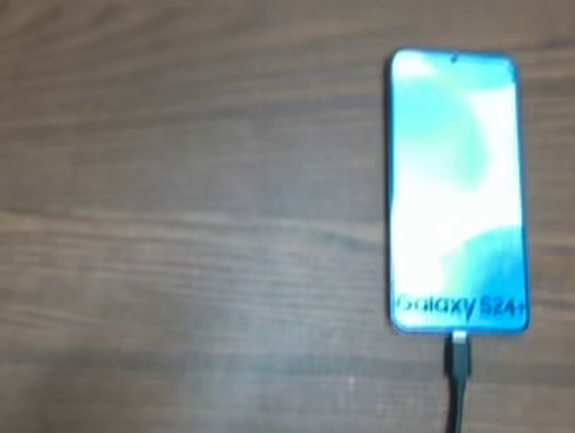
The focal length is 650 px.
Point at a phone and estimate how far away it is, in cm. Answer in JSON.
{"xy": [457, 175], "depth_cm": 35.1}
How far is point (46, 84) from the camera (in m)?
0.350
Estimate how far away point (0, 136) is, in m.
0.342
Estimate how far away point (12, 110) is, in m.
0.345
